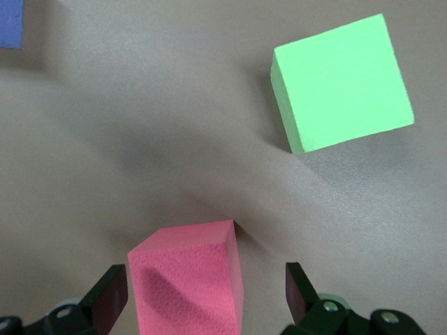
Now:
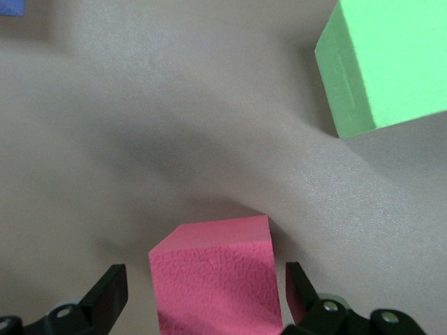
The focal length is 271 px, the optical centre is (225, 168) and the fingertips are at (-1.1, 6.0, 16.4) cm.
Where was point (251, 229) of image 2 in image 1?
[214, 232]
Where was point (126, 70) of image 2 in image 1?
[111, 95]
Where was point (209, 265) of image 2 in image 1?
[176, 262]
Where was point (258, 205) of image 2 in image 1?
[227, 209]
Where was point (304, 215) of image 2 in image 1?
[264, 218]
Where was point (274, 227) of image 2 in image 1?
[239, 229]
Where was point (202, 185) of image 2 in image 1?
[182, 191]
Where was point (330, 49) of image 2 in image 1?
[277, 82]
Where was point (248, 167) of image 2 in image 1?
[217, 177]
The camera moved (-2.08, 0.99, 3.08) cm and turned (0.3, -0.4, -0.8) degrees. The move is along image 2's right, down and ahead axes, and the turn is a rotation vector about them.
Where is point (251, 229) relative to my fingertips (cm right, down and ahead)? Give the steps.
Match in image 1: (214, 232)
Lens distortion: small
Without the rotation = (214, 232) rotated by (-0.3, 0.4, 0.8) degrees = (215, 233)
Shift in x = 215 - 251 = -36 px
Pixels from centre = 215 - 225 = -10 px
Depth = (focal length × move right - pixels from centre × move ahead) / shift = (271 × (-2.08) - (-10) × 3.08) / (-36) = (-563.68 - (-30.8)) / (-36) = -532.88 / (-36) = 14.8 cm
Right of the camera = (x - centre x) × depth / focal length = (251 - 225) × 14.8 / 271 = 1.4 cm
Down from the camera = (y - centre y) × depth / focal length = (229 - 168) × 14.8 / 271 = 3.3 cm
Offset = (right, down, depth) - fingertips = (1.4, 3.3, 14.8) - (-1.1, 6.0, 16.4) = (2.5, -2.7, -1.6) cm
Between the fingers? no
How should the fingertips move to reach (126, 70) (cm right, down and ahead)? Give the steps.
Match in image 1: (111, 95)
Lens distortion: small
Without the rotation = (111, 95) rotated by (-0.3, 0.4, 0.8) degrees = (114, 95)
Shift in y = 95 - 70 = 25 px
Pixels from centre = 95 - 168 = -73 px
Depth = (focal length × move down - pixels from centre × move ahead) / shift = (271 × 0.99 - (-73) × 3.08) / 25 = (268.29 - (-224.84)) / 25 = 493.13 / 25 = 19.7 cm
Right of the camera = (x - centre x) × depth / focal length = (126 - 225) × 19.7 / 271 = -7.2 cm
Down from the camera = (y - centre y) × depth / focal length = (70 - 168) × 19.7 / 271 = -7.1 cm
Offset = (right, down, depth) - fingertips = (-7.2, -7.1, 19.7) - (-1.1, 6.0, 16.4) = (-6.1, -13.1, 3.3) cm
Between the fingers? no
